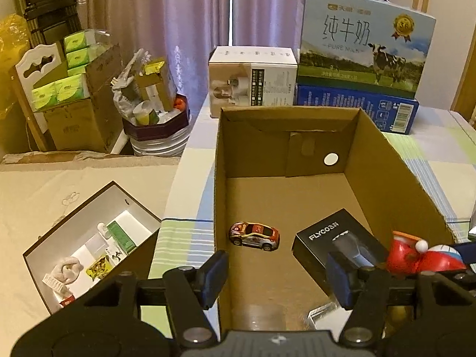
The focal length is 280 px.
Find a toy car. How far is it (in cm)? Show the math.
Location: (260, 236)
Edges: (252, 246), (257, 223)
Span in pixels = sqrt((257 - 252)^2 + (246 - 223)^2) = 24 px
True span: about 3.1 cm
Distance from the camera = focal length * true span / span in pixels = 280 * 3.1 / 24 = 36.2 cm
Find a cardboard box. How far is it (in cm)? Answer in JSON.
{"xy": [245, 74], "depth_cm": 52.2}
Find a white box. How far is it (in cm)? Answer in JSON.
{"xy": [111, 204], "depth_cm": 65.9}
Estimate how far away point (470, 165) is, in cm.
54.2
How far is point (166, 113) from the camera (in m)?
1.030
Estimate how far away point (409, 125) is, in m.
0.587
